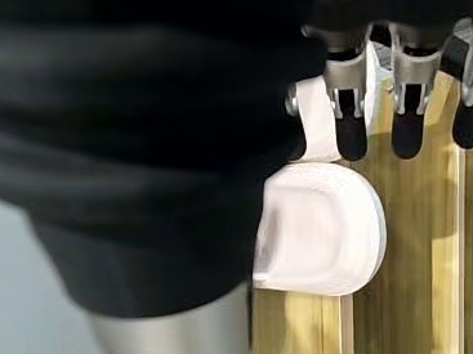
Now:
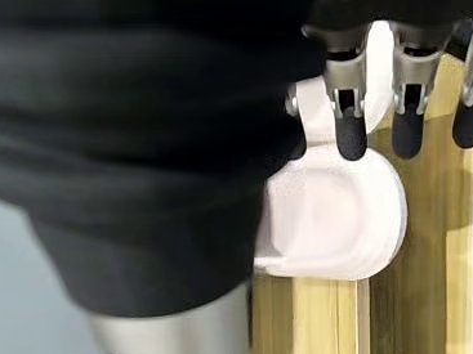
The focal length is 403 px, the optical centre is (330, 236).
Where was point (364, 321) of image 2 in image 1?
[349, 333]
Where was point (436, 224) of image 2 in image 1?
[421, 233]
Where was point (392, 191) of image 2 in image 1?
[371, 208]
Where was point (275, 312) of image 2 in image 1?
[263, 322]
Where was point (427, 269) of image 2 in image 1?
[413, 276]
